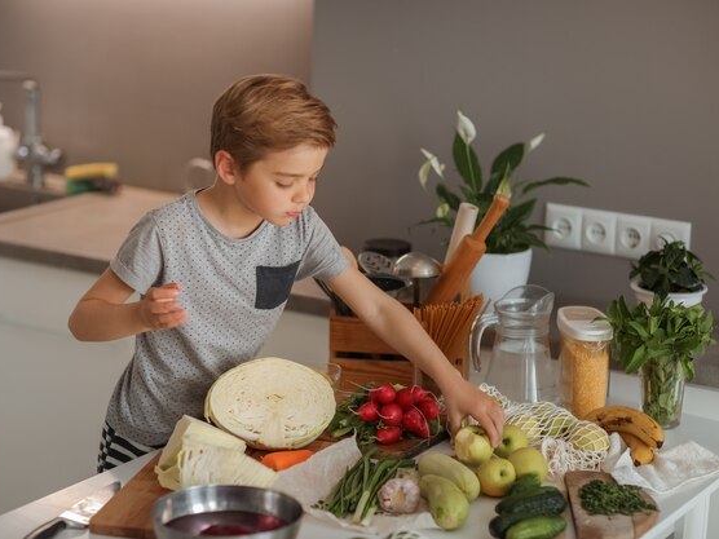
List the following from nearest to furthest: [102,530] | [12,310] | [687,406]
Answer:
1. [102,530]
2. [687,406]
3. [12,310]

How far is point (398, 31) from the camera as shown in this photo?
269 cm

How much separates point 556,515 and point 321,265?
60cm

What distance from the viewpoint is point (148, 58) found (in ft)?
10.9

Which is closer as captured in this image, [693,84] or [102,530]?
[102,530]

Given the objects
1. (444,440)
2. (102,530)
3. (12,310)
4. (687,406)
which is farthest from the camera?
(12,310)

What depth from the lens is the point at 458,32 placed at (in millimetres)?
2626

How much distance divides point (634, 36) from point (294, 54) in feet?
3.10

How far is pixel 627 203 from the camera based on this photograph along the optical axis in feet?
8.30

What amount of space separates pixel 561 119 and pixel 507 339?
2.16ft

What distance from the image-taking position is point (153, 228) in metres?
1.90

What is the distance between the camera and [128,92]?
337 centimetres

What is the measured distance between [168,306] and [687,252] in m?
1.03

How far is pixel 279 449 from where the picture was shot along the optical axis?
1.82m

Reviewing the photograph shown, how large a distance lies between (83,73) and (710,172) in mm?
1760

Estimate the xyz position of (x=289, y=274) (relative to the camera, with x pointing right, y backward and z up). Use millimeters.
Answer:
(-111, -2018, -8)

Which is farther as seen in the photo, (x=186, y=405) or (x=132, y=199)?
(x=132, y=199)

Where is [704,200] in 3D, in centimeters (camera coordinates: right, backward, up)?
(66, -245, 13)

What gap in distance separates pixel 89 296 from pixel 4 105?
1.85 meters

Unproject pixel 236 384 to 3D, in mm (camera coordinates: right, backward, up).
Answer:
(-178, -1850, -166)

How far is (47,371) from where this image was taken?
2933 millimetres

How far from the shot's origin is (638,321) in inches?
78.7

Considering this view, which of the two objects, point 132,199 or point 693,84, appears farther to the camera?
point 132,199
